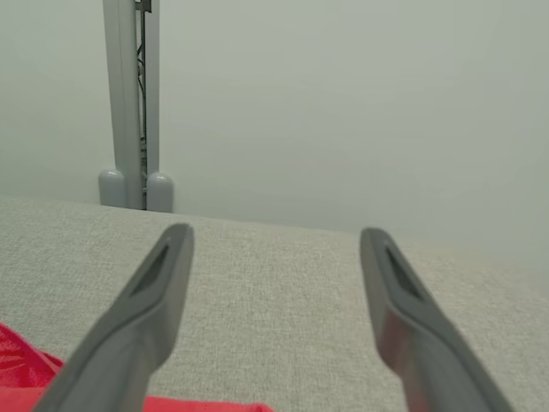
Input: Check whether the distance from the camera to the surface at x=353, y=306 exceeds 6.5 inches.
A. No B. Yes
Output: B
Input: If you measured straight from the surface at x=514, y=104 to the surface at x=537, y=301 with a ruler, what would you get?
A. 26 inches B. 14 inches C. 7 inches
Output: B
Input: For the surface at x=259, y=199 and the surface at x=502, y=4, how much farther from the camera is the first?
A. 6 inches B. 11 inches
Output: A
